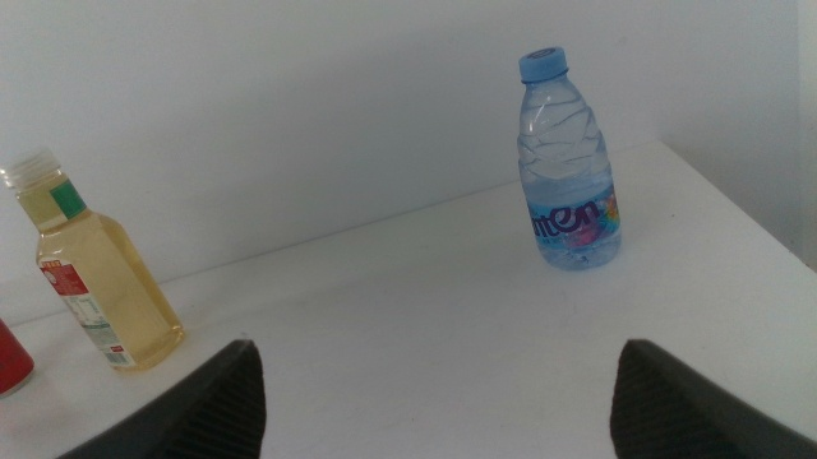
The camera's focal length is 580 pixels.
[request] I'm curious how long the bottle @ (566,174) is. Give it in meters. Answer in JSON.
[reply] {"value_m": 0.162}
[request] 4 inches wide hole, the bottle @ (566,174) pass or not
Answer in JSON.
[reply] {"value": true}
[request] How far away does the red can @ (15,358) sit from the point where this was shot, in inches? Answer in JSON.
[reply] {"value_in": 22.5}
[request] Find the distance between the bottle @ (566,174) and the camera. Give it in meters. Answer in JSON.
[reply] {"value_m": 0.402}
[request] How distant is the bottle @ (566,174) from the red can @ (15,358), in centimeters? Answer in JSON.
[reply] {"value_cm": 55.2}
